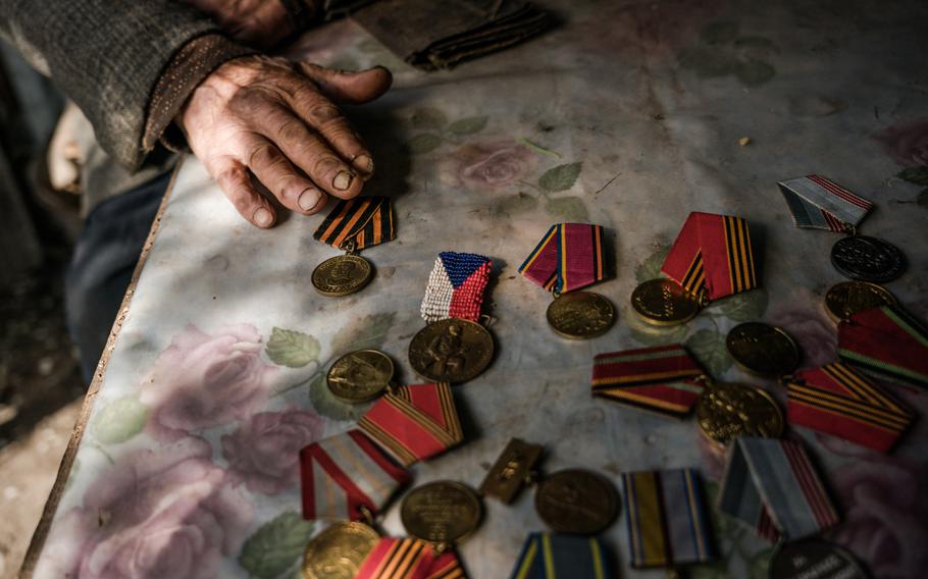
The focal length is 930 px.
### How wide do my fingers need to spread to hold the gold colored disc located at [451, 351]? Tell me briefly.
My estimate is 3.6 centimetres.

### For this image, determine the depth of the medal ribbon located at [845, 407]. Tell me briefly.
Around 36.1 centimetres.

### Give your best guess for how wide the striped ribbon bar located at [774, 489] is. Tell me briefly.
I'd estimate 4.4 centimetres.

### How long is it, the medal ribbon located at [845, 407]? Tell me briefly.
Looks like 5.0 centimetres.

